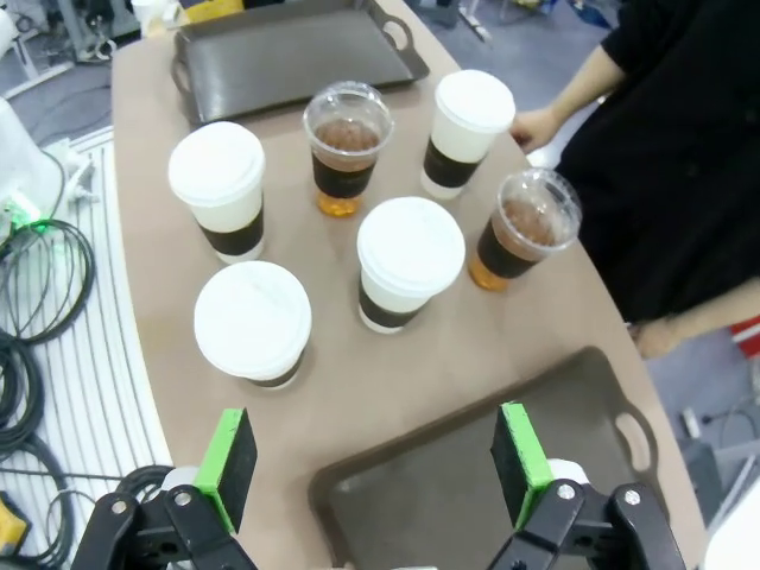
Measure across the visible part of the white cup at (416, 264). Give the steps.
True span ~ 8.3 cm
Opposite edges: (361, 266), (462, 264)
Apparent span = sqrt((462 - 361)**2 + (266 - 264)**2) = 101 px
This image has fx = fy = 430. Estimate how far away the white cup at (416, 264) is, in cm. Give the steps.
Distance = focal length * true span / apparent span = 430 * 8.3 / 101 = 35.3 cm
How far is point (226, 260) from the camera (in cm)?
48.1
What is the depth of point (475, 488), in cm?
43.2
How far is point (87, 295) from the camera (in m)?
0.586
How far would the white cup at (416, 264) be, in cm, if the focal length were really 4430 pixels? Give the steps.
Distance = focal length * true span / apparent span = 4430 * 8.3 / 101 = 364.0 cm
